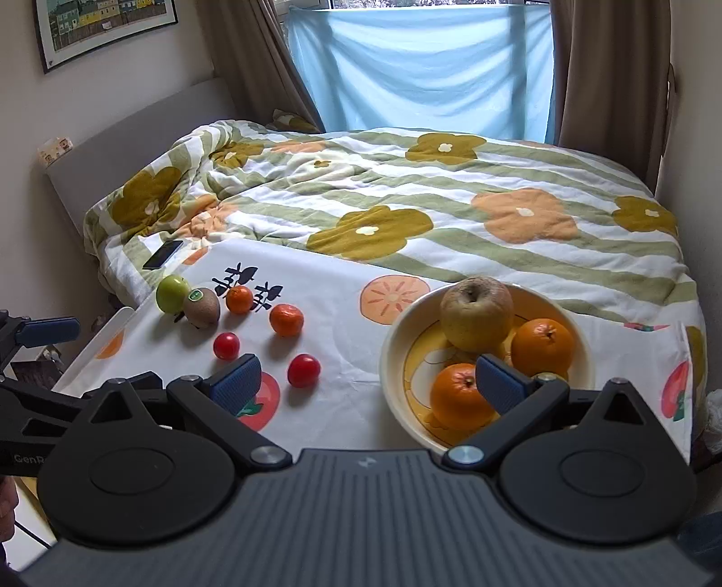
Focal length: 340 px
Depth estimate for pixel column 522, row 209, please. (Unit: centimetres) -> Looks like 80.1 cm.
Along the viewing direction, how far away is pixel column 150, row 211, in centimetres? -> 97.2 cm or so.
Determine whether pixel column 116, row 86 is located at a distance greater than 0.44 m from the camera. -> Yes
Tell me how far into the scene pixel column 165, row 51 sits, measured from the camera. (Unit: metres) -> I'd estimate 1.147 m.
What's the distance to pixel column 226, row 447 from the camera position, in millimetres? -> Maybe 61 mm.
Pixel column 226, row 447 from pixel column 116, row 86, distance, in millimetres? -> It comes to 1663 mm.
